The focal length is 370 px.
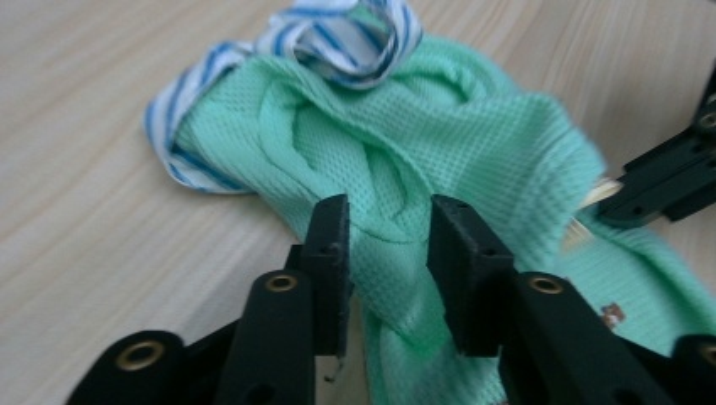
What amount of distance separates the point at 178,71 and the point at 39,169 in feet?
0.224

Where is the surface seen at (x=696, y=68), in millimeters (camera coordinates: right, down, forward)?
(194, -77, 209)

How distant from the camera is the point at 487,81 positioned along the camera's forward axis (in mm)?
169

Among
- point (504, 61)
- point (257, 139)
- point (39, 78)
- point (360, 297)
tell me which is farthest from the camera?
point (504, 61)

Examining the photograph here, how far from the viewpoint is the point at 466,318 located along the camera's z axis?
7.7cm

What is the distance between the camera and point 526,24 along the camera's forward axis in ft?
0.692

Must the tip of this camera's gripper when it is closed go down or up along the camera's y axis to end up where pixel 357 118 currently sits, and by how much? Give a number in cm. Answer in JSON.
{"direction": "up", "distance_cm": 4.0}

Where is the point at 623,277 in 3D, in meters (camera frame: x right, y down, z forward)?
(0.107, 0.030, 0.146)

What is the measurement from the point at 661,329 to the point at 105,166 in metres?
0.225

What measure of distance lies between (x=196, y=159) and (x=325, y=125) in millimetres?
51

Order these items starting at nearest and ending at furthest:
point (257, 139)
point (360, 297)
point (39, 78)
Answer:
point (360, 297) < point (257, 139) < point (39, 78)

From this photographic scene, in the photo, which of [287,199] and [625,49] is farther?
[625,49]

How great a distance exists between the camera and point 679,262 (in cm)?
14.9

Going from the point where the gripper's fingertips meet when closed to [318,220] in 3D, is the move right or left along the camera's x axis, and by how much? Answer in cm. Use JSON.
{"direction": "left", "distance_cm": 1.9}

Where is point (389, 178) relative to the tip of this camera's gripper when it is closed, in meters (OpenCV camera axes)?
(0.002, -0.017, 0.025)

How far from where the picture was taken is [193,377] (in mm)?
61

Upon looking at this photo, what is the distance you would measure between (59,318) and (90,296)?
1.0cm

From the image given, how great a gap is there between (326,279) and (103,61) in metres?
0.164

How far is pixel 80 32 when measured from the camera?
173 mm

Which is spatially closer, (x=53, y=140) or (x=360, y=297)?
(x=360, y=297)

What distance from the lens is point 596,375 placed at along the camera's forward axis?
4.9 centimetres

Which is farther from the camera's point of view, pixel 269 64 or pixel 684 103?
pixel 684 103

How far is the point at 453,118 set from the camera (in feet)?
0.424

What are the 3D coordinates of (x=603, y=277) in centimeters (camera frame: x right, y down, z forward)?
(9.8, 3.0, 14.6)

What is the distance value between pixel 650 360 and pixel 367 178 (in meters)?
0.095

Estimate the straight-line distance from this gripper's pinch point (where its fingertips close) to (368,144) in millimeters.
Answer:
42

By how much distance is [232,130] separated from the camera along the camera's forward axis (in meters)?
0.140
